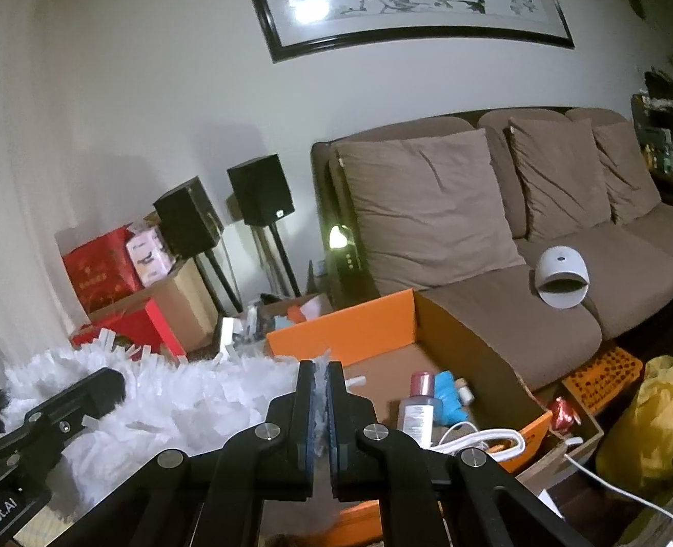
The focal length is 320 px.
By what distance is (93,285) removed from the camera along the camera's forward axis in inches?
30.28

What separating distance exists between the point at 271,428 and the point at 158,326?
89.5 centimetres

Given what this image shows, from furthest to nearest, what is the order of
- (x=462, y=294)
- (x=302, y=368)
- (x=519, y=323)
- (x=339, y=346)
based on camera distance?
1. (x=462, y=294)
2. (x=519, y=323)
3. (x=339, y=346)
4. (x=302, y=368)

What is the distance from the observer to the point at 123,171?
104.2cm

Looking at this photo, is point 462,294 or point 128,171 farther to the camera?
point 128,171

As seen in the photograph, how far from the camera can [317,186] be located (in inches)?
47.69

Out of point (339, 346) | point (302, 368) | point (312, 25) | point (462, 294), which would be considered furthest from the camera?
point (312, 25)

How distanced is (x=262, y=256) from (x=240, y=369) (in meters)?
1.197

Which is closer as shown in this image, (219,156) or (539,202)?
(539,202)

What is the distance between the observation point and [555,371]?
1.992 ft

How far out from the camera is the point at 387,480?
0.061 m

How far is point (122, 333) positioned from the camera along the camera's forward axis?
2.511 feet

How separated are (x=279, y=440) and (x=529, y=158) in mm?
1275

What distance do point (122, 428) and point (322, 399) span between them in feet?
0.270

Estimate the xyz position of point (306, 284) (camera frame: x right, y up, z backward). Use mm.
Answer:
(-128, -48, -1334)

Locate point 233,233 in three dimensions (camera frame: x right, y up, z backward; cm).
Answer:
(-41.7, 16.7, -123.1)

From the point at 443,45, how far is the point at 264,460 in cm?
150.2

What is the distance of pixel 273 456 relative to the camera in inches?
2.69

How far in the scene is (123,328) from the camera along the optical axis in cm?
76.1

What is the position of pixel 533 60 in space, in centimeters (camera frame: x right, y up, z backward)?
(100.7, 107.7, -108.1)

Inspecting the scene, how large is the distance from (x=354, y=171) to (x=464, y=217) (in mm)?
382

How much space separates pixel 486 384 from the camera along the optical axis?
315 mm

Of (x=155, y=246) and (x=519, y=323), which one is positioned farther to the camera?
(x=155, y=246)
